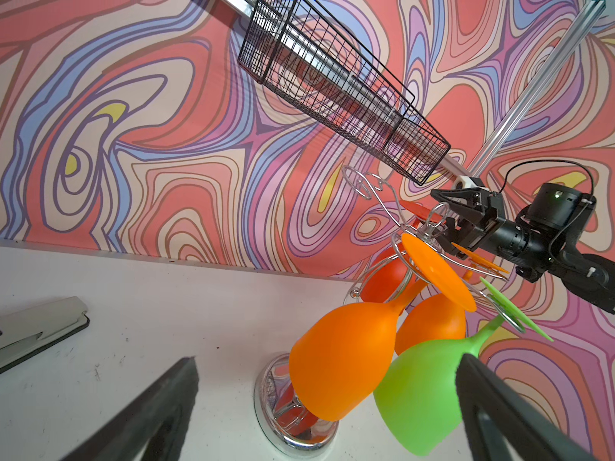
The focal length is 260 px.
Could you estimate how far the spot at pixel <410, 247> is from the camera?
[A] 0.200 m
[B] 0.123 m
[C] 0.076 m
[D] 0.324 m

A

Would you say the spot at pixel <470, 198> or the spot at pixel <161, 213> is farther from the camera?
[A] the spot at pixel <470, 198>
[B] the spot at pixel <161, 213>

B

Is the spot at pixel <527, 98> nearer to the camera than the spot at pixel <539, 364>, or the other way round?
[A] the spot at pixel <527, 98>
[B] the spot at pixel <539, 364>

B

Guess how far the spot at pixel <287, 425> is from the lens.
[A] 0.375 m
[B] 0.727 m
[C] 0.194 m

A

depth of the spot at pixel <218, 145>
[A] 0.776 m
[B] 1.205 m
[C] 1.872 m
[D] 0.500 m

D

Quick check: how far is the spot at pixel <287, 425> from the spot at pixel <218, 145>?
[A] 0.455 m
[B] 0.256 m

A

